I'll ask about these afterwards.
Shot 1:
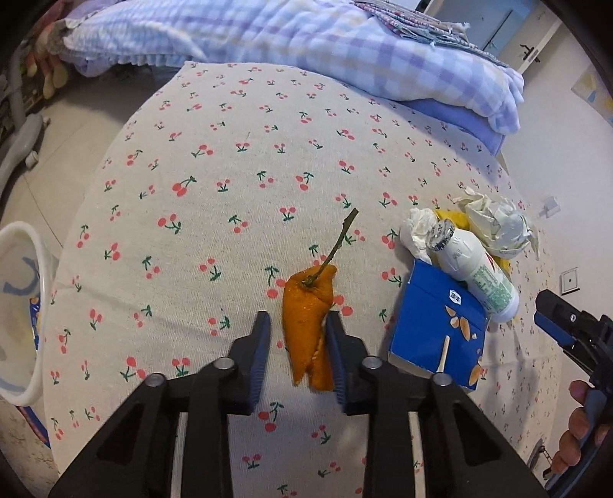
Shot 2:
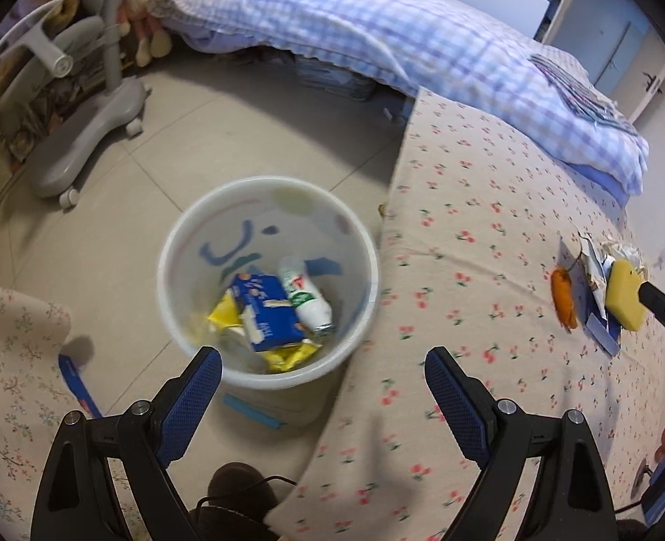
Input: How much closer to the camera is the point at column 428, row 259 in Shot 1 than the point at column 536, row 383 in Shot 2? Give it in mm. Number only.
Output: 33
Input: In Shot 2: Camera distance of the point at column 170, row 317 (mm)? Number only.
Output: 180
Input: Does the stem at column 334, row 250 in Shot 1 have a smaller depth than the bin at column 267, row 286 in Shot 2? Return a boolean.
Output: true
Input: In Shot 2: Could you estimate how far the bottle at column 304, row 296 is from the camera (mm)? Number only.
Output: 310
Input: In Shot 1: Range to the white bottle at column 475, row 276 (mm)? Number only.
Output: 133
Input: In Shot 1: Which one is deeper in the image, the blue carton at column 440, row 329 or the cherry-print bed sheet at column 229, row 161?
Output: cherry-print bed sheet
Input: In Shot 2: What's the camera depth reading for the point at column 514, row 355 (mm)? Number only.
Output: 189
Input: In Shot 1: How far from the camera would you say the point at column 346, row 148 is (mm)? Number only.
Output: 188
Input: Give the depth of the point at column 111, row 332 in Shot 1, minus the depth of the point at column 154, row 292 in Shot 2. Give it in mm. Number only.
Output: -380
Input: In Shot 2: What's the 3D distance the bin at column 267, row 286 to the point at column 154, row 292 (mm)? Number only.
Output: 336
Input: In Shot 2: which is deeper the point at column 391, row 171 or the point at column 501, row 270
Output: point at column 391, row 171
